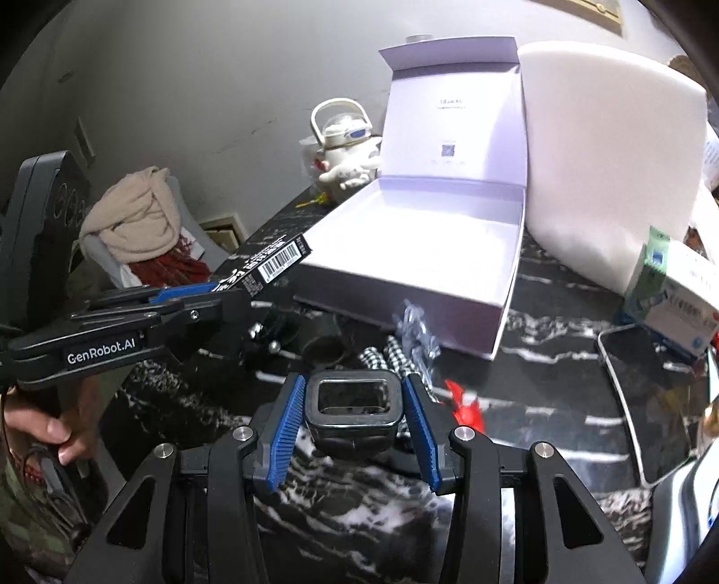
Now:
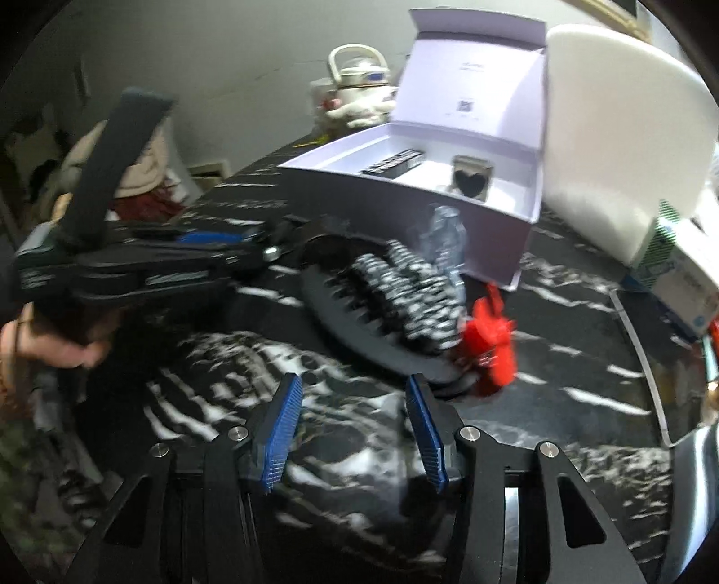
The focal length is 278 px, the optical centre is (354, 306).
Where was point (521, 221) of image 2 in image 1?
[491, 306]
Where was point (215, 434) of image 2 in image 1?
hidden
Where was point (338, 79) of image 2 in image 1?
[323, 140]
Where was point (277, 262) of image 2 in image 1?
[288, 348]
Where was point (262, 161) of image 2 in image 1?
[269, 224]
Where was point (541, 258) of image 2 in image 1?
[526, 314]
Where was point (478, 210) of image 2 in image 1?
[450, 298]
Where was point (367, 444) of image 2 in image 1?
[363, 502]
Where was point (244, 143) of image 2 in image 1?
[251, 196]
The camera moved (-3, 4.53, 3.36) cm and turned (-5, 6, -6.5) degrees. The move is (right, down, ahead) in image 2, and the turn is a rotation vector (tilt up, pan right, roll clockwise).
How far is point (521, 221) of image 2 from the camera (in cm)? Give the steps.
In image 1: (491, 306)
Lens distortion: too large to triangulate
Depth ≈ 14.2 cm
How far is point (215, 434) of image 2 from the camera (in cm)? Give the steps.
In image 1: hidden, so can't triangulate
Depth ≈ 12.6 cm
